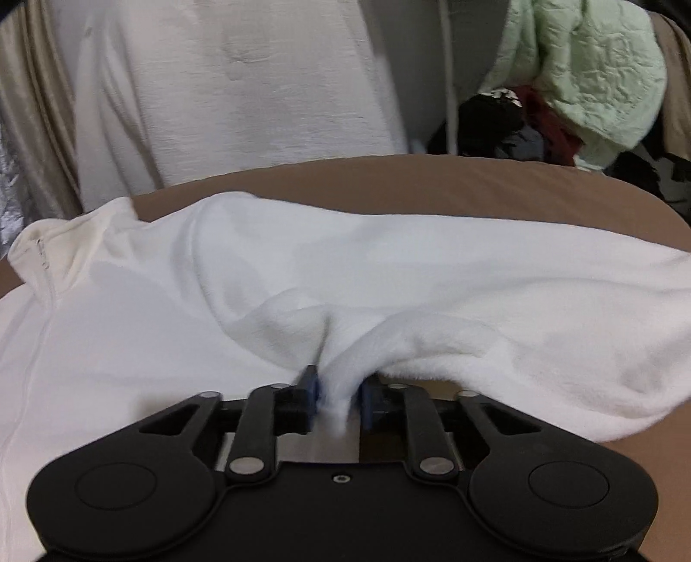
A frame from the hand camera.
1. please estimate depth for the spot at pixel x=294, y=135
46 cm
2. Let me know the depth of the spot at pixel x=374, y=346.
12 cm
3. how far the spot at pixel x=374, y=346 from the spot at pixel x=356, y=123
42 cm
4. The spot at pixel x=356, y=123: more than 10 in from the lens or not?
yes
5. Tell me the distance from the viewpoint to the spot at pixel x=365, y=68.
39 cm
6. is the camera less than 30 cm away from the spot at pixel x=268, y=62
no
